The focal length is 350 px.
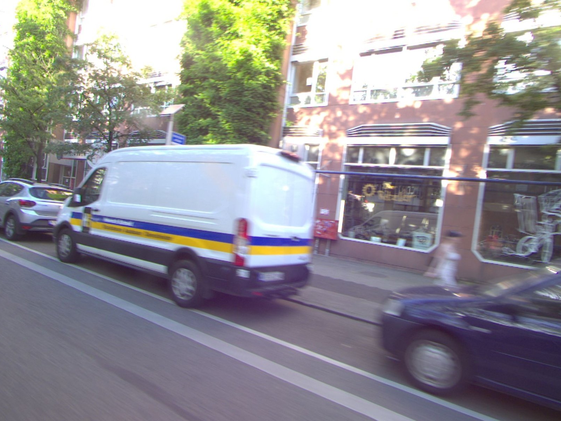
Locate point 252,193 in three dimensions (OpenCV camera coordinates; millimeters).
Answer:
(-372, -228, 4791)

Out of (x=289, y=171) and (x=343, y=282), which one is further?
(x=343, y=282)

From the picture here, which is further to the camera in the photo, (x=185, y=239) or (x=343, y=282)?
(x=343, y=282)

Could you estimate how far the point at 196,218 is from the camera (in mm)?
5182

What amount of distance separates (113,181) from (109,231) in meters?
0.91

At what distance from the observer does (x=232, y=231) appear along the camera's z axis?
15.7 ft

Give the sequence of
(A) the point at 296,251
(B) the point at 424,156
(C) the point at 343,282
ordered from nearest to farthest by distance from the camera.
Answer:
(A) the point at 296,251 < (C) the point at 343,282 < (B) the point at 424,156

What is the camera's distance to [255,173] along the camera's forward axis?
4.80 meters

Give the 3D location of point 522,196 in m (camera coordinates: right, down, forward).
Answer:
(7.51, -0.40, 10.39)

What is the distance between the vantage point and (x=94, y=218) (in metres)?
6.77

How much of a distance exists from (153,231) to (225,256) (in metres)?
1.61

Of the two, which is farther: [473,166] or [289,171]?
[473,166]

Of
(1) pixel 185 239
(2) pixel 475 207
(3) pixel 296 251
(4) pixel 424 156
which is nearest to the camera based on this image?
(1) pixel 185 239

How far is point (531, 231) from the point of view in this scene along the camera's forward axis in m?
10.2

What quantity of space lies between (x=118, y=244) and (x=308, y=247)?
3330mm

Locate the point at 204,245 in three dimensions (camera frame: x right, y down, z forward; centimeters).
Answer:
(-109, 49, 505)

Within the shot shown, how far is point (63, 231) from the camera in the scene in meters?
7.39

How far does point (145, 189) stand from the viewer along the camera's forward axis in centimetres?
596

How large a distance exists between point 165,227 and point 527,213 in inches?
413

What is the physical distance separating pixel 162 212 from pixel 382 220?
47.5ft

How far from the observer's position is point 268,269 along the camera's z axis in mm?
4948

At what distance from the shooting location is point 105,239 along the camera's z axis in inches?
255

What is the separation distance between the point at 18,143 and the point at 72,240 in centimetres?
1893
